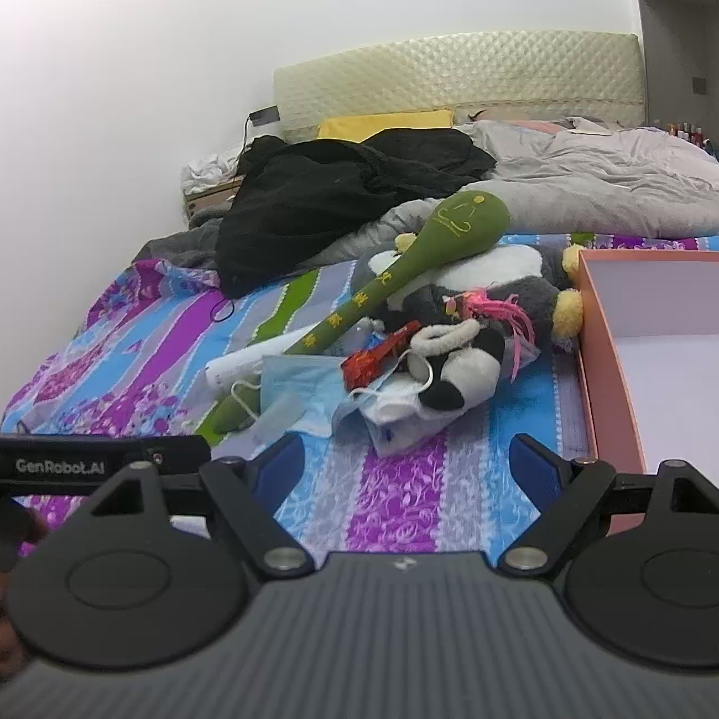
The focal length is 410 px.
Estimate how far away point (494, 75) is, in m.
1.597
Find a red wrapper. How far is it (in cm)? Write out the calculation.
Location: (379, 359)
Edges: (344, 381), (420, 326)
Size in pixels = √((420 − 344)² + (381 − 326)²) = 94 px
Actual size ≈ 9.7 cm
Distance = focal length × actual size / size in pixels = 410 × 9.7 / 94 = 42.3 cm
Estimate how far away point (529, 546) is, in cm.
5.9
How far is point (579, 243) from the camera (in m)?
0.660
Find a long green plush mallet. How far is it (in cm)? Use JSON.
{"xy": [428, 255], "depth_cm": 48.0}
